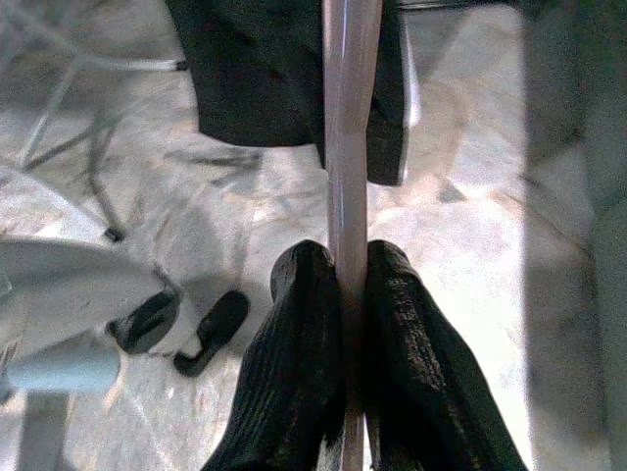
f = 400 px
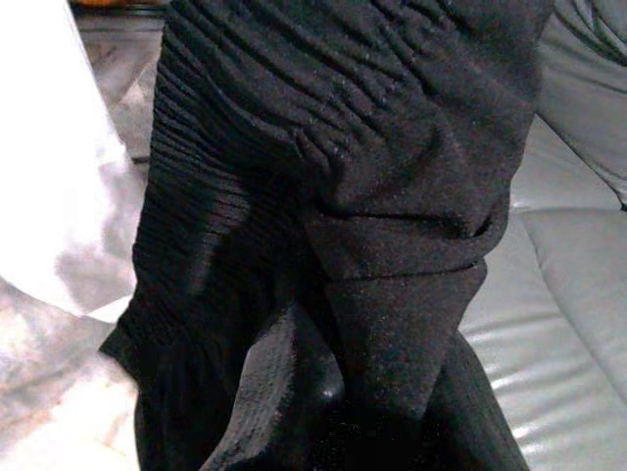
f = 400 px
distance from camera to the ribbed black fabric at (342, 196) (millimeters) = 68
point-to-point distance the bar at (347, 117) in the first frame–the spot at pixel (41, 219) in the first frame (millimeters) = 1053
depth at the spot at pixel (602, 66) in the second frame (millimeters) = 675
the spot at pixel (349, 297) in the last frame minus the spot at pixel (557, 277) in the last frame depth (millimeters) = -430
